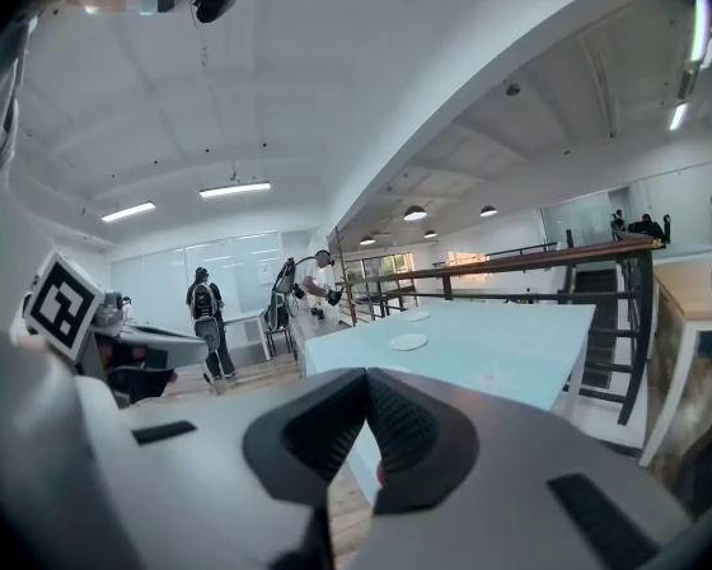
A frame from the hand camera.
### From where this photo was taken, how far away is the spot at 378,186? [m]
2.233 m from the camera.

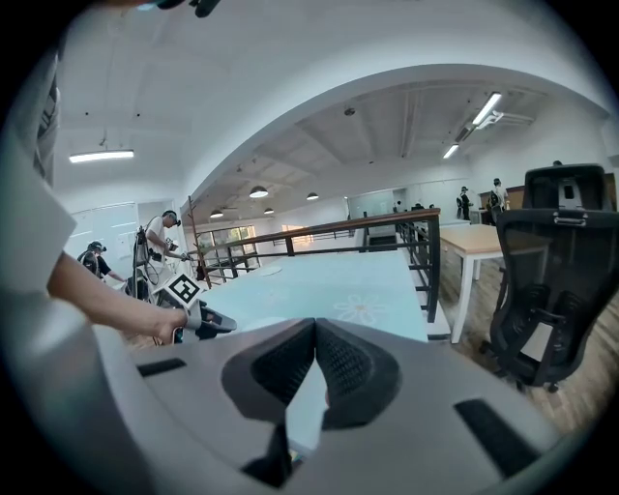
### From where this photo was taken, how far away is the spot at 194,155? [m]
2.199 m from the camera.

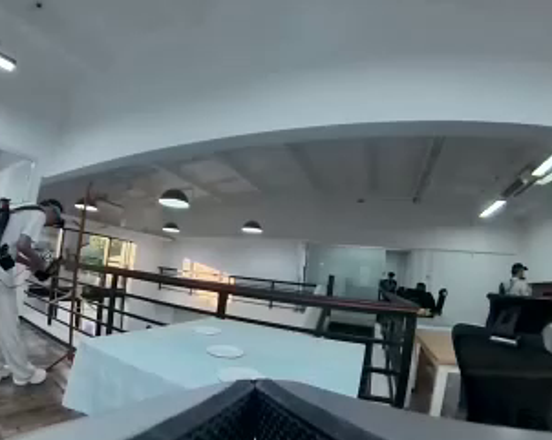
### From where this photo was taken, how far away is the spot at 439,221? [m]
6.334 m from the camera.

